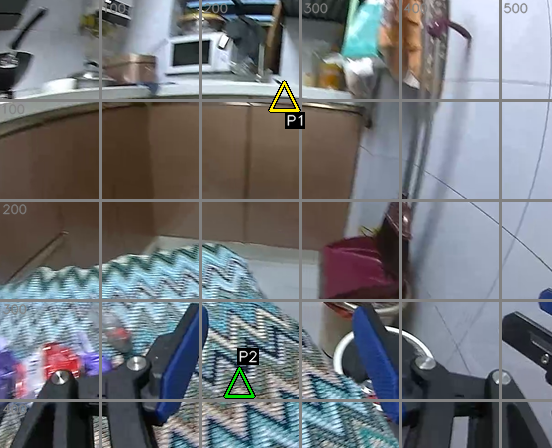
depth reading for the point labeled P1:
1013 millimeters.
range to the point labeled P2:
280 millimeters.
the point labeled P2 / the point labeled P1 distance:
999 millimeters.
